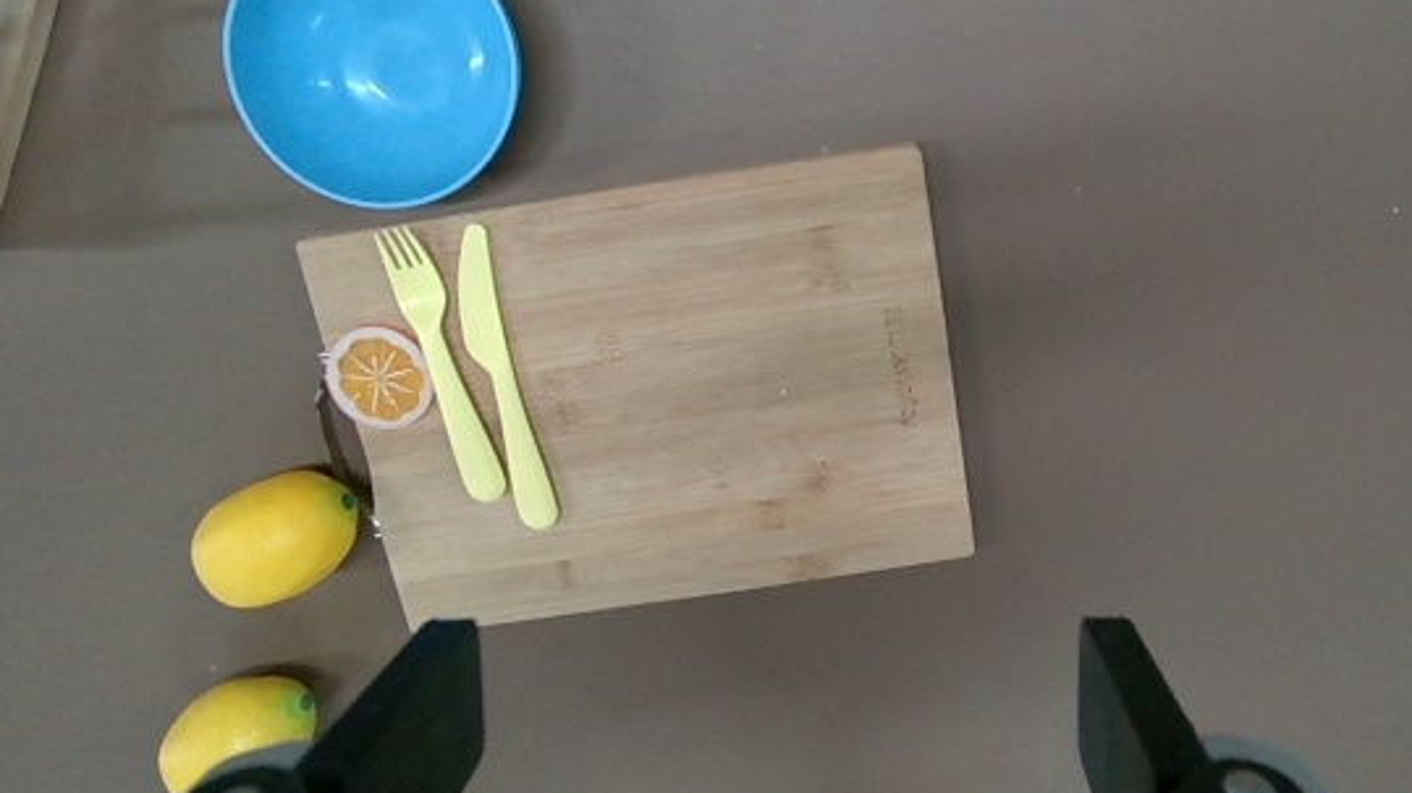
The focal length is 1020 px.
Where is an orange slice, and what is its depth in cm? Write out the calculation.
Position in the image: (375, 365)
Edges: (326, 378), (428, 378)
Size in the image = 428 - 326 = 102 px
Physical size ≈ 5.5 cm
Depth = focal length · physical size / size in the image = 1020 · 5.5 / 102 = 55.0 cm
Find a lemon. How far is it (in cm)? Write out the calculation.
Position in the image: (281, 532)
Edges: (250, 485), (303, 590)
Size in the image = √((303 - 250)² + (590 - 485)²) = 118 px
Physical size ≈ 6.3 cm
Depth = focal length · physical size / size in the image = 1020 · 6.3 / 118 = 54.5 cm
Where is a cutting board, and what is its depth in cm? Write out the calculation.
Position in the image: (729, 344)
Edges: (361, 435), (947, 349)
Size in the image = √((947 - 361)² + (435 - 349)²) = 592 px
Physical size ≈ 32.2 cm
Depth = focal length · physical size / size in the image = 1020 · 32.2 / 592 = 55.5 cm
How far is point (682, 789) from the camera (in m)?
0.625
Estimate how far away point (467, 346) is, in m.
0.537
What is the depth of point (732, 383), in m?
0.548
